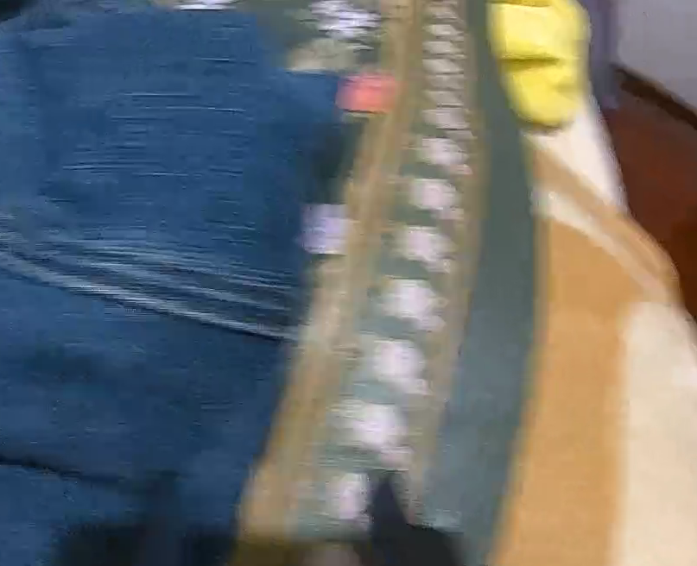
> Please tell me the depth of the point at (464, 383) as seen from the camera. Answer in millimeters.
139 millimeters.
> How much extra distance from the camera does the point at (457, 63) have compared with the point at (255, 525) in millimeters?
108 millimeters.
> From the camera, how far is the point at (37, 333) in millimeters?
111 millimeters.
